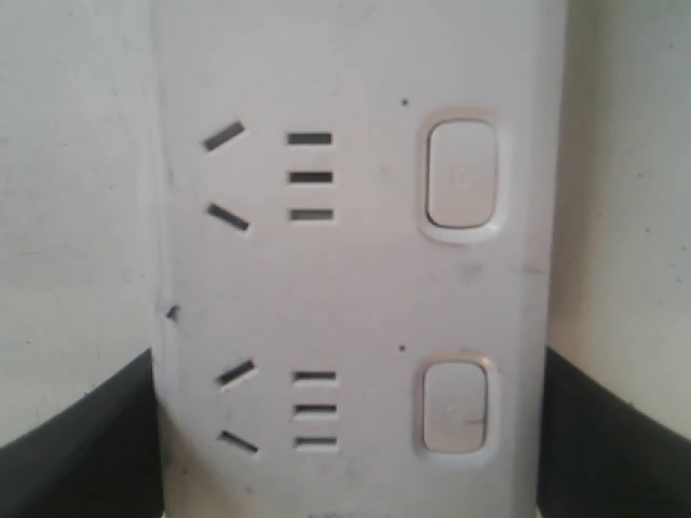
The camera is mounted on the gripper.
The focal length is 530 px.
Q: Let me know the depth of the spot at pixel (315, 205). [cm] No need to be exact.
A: Depth: 8 cm.
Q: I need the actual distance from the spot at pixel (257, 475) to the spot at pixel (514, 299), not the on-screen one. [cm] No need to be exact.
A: Roughly 5 cm.
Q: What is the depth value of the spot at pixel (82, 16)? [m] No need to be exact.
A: 0.11 m or so.
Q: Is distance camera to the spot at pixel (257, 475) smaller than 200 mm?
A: yes
